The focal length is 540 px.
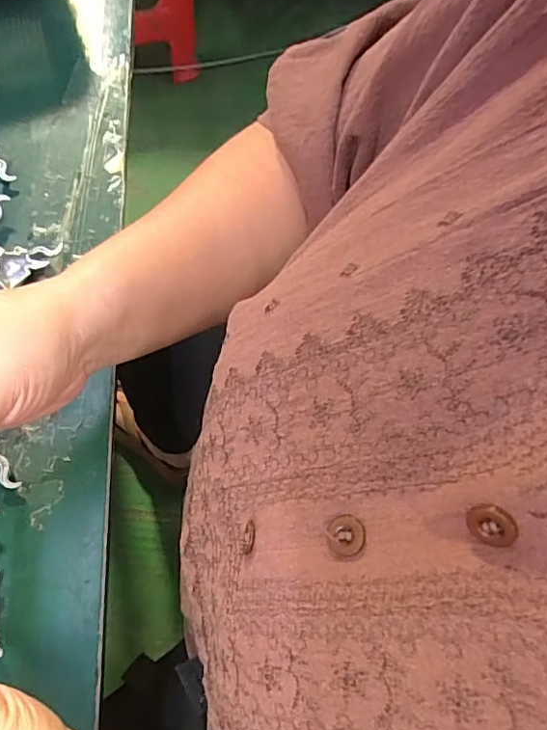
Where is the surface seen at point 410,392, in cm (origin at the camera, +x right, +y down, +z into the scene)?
(4.0, 1.1, 17.6)

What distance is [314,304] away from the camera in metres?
0.205

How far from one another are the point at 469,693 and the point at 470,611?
0.79 inches

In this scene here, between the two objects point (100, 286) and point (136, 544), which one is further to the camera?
point (136, 544)

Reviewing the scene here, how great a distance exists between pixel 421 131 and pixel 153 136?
1.268m

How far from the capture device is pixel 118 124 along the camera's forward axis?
442mm

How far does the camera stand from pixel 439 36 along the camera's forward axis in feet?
0.775

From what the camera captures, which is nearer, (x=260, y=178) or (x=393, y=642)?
(x=393, y=642)

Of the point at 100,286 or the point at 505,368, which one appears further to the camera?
the point at 100,286

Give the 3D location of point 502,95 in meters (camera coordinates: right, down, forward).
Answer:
(0.070, -0.083, 0.200)

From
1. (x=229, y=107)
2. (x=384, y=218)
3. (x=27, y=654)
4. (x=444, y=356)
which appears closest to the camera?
(x=444, y=356)

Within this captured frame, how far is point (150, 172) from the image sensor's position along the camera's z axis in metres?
1.316

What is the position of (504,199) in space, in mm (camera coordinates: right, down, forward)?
(64, -45, 178)

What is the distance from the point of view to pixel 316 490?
180mm

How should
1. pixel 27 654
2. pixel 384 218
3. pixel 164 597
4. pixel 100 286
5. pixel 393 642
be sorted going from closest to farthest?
pixel 393 642 → pixel 384 218 → pixel 100 286 → pixel 27 654 → pixel 164 597

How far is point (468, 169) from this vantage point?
0.195 meters

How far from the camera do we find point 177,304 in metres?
0.282

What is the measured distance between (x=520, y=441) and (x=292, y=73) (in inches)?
9.71

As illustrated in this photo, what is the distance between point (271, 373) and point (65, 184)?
0.293m

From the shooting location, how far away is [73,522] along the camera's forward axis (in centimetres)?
30.8

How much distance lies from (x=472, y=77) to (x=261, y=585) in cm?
18.6

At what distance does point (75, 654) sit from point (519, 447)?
25.8 centimetres

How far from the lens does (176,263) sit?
27.6 cm
